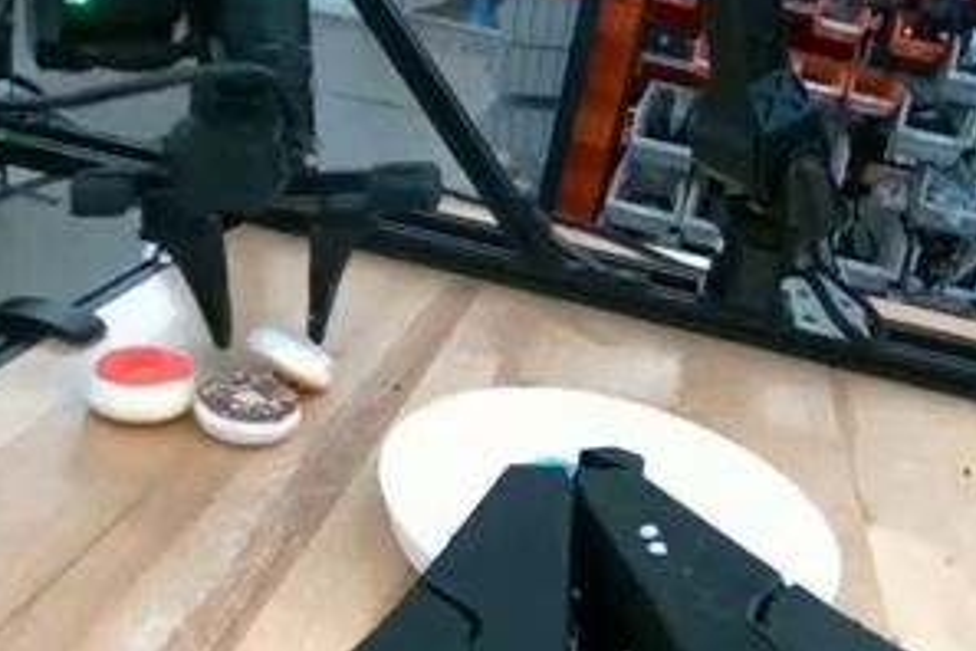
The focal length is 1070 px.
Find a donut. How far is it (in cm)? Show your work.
Pixel: (139, 396)
Endpoints: (90, 384), (192, 384)
Span in the image = 192 - 90 = 102 px
Actual span ~ 4.4 cm
Distance from the camera = focal length * actual span / span in the image = 1070 * 4.4 / 102 = 46.2 cm
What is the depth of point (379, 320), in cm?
64.4
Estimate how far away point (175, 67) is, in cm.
50.0
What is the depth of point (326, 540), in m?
0.43
